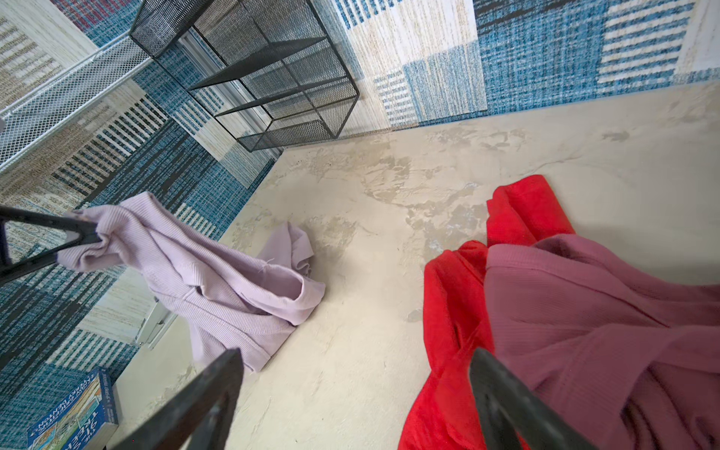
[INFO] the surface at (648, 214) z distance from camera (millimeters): 240
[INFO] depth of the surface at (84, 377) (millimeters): 552
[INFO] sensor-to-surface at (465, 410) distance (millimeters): 151
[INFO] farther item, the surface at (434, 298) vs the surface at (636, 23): surface at (636, 23)
